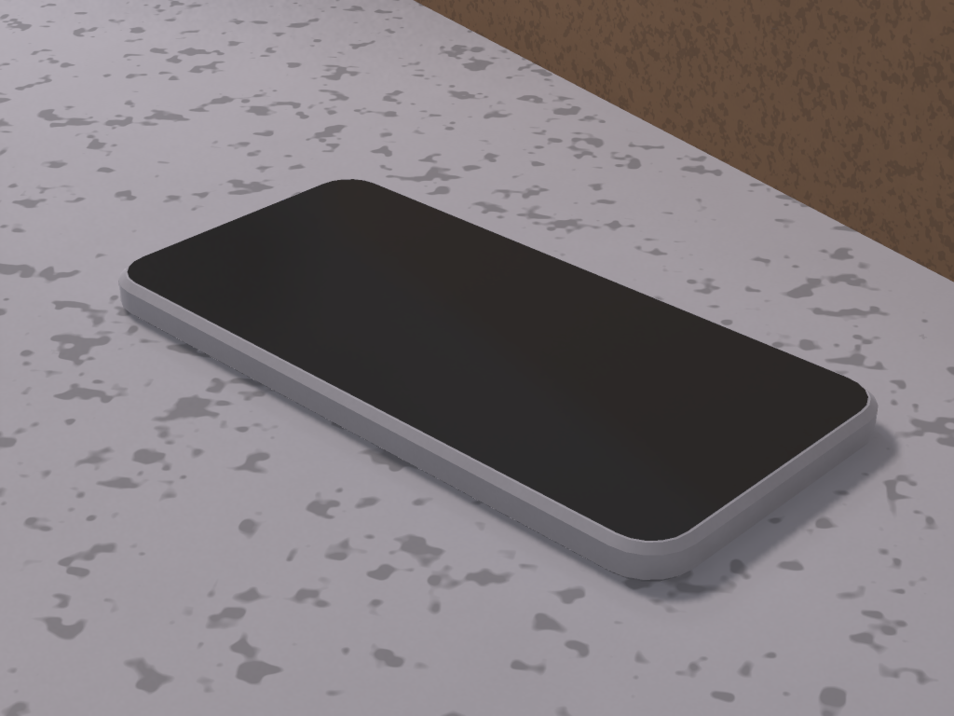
**How far back from the lens is the phone at 509,372?
(A) 48.1 centimetres
(B) 33.7 centimetres
(C) 98.0 centimetres
(D) 68.6 centimetres**
(B) 33.7 centimetres

**Find the distance between the spot at 729,574 and the camera.
(A) 10.5 centimetres
(B) 49.6 centimetres
(C) 17.6 centimetres
(D) 29.5 centimetres**
(D) 29.5 centimetres

**whats closer to the camera the spot at 665,582 or the spot at 511,333
(A) the spot at 511,333
(B) the spot at 665,582**
(B) the spot at 665,582

